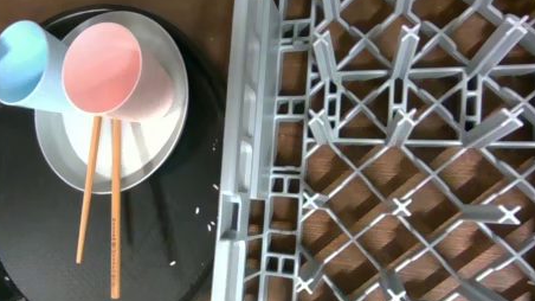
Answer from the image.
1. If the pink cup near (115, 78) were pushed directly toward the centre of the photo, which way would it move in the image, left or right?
right
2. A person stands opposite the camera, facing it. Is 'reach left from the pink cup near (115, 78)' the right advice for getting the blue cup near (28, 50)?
no
